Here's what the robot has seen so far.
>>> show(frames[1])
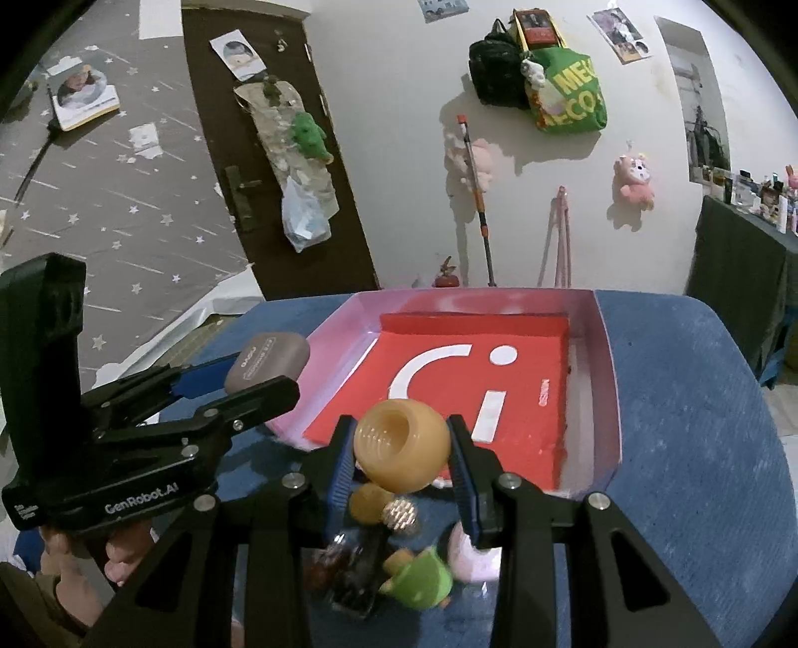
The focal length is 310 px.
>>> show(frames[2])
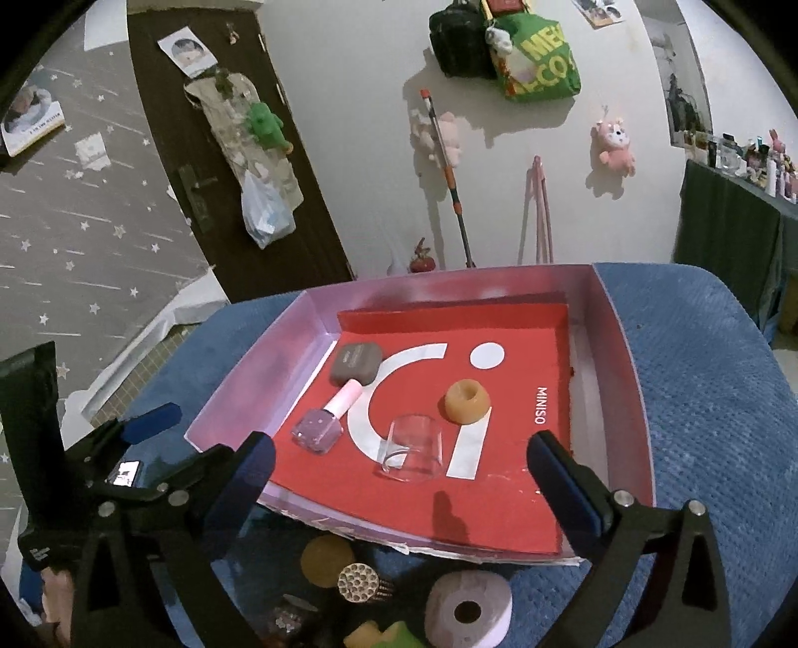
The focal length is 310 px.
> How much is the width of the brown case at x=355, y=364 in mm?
51
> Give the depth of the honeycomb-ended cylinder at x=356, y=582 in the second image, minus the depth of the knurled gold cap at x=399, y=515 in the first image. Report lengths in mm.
-61
